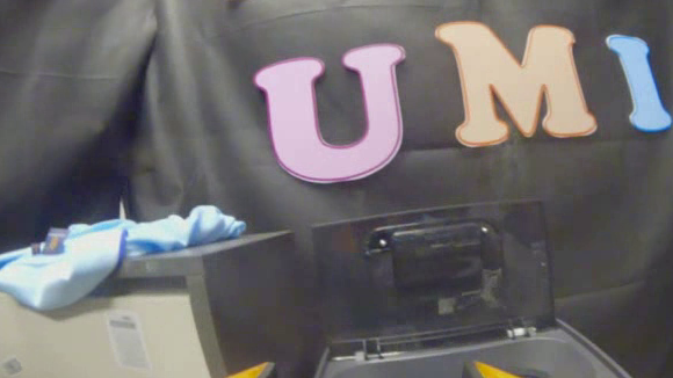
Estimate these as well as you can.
The depth of the washing machine lid relative to the grey flat-topped box at (201,312), from the camera's perspective: farther.
Since the grey flat-topped box at (201,312) won't move, the washing machine lid must go to the left in the image to meet it.
The washing machine lid lies, in relation to the light blue cloth at (67,269), on the right side of it in the image.
toward the light blue cloth at (67,269), the camera-relative depth direction for the washing machine lid: closer
